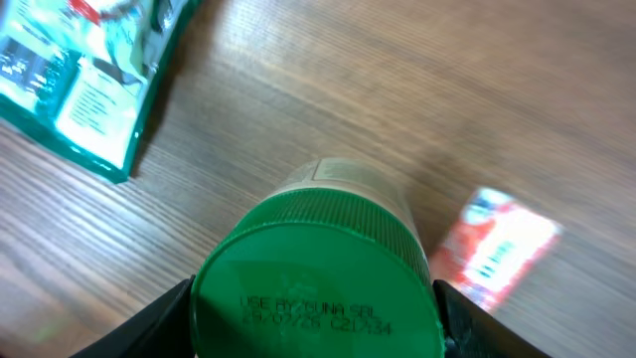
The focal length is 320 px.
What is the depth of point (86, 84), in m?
0.241
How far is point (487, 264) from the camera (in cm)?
22.6
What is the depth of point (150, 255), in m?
0.270
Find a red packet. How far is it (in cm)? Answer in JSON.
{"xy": [502, 235], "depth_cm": 22.1}
